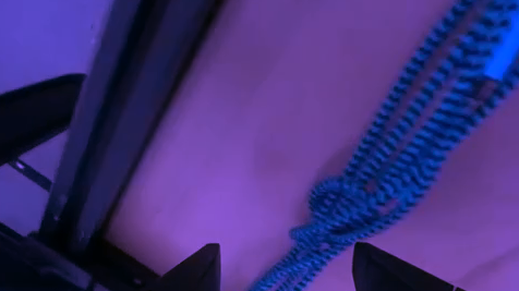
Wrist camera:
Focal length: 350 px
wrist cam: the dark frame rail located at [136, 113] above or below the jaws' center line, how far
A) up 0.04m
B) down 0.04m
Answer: A)
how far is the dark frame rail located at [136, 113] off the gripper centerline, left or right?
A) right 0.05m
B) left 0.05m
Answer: B)
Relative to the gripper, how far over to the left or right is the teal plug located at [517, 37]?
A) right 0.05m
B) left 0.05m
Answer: A)
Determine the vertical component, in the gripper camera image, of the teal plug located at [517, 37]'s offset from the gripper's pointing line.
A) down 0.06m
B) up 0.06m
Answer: B)
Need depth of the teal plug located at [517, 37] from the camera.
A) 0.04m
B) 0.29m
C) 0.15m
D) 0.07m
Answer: D)
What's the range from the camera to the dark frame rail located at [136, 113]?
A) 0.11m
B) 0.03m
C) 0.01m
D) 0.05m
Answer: A)
